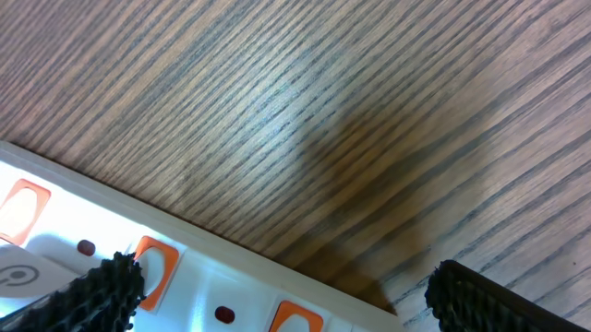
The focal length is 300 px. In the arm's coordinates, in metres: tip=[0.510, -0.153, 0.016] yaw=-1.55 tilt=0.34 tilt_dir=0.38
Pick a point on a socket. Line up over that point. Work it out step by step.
Socket: at (231, 282)
Going straight down, the gripper lands at: (300, 246)
Error right in the image ≈ -0.021 m
Error up in the image ≈ -0.006 m
Image right, in the arm's axes = (cos(yaw), sin(yaw)) = (cos(-1.55), sin(-1.55)) = (0.021, -1.000)
Image up, in the arm's axes = (-sin(yaw), cos(yaw)) = (1.000, 0.021)
Move = error right × image right + error up × image up = -0.021 × (0.021, -1.000) + (-0.006) × (1.000, 0.021) = (-0.006, 0.021) m
New position = tip + move = (0.510, -0.153) + (-0.006, 0.021) = (0.504, -0.132) m
Length of the move = √((-0.006)² + 0.021²) = 0.022 m
Lined up to begin with (within 0.02 m)? 0.022 ≥ 0.02, so no
